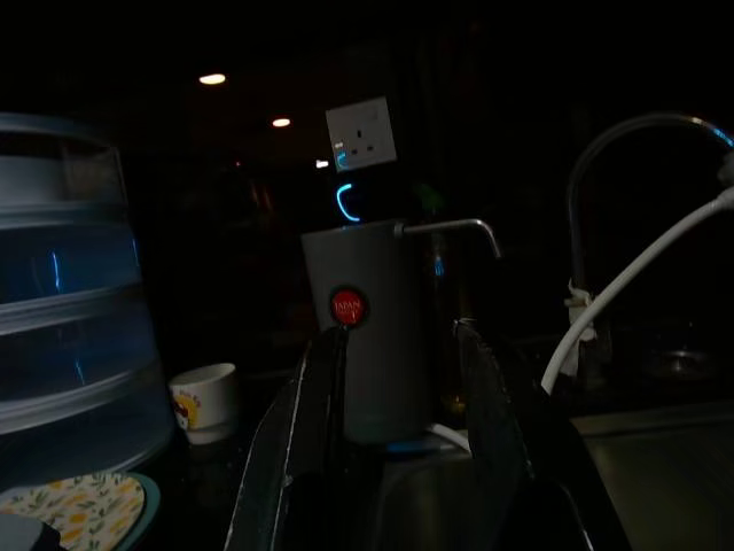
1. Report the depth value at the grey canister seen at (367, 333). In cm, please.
The camera is 51.5 centimeters from the grey canister seen at (367, 333).
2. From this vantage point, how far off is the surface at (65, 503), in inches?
Close to 17.0 inches.
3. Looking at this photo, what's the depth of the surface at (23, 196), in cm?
49.3 centimeters.
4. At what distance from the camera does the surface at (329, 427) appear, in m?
The surface at (329, 427) sits about 0.072 meters away.
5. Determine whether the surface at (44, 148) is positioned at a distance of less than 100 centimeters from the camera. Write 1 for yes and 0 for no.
1
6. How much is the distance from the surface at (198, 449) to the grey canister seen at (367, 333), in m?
Somewhere around 0.266 meters.
